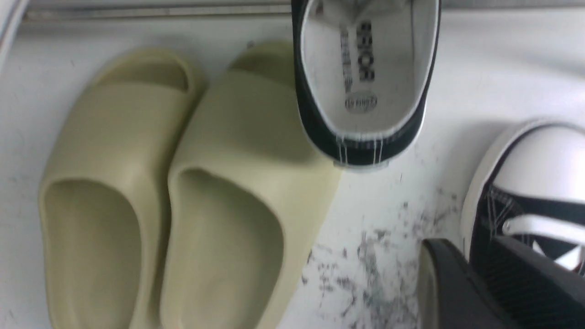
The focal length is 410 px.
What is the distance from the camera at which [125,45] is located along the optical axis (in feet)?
1.255

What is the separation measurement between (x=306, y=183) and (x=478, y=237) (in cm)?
12.7

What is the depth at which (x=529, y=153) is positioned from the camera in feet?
0.934

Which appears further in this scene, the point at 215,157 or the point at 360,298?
the point at 360,298

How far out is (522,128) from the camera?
28.6 centimetres

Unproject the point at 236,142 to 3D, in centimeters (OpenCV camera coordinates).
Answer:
(-4.1, -1.9, 26.6)

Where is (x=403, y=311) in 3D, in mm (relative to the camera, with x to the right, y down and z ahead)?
(75, 101, 300)

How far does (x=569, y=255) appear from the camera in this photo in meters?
0.273

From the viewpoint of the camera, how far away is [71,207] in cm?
31.1

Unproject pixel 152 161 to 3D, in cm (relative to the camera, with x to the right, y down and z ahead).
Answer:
(-10.0, -0.7, 28.2)

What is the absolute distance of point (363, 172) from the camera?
1.037ft

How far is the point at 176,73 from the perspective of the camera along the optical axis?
0.347 m

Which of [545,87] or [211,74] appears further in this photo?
[211,74]

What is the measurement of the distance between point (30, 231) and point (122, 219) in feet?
0.446

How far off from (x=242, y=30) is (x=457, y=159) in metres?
0.203

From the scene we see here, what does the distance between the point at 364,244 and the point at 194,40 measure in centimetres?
22.6

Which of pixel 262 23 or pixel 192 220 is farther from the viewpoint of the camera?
pixel 262 23

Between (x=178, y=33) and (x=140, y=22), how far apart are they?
41 millimetres

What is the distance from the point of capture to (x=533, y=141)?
285 mm

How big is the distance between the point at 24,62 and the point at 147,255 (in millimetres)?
266

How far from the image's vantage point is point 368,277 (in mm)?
308
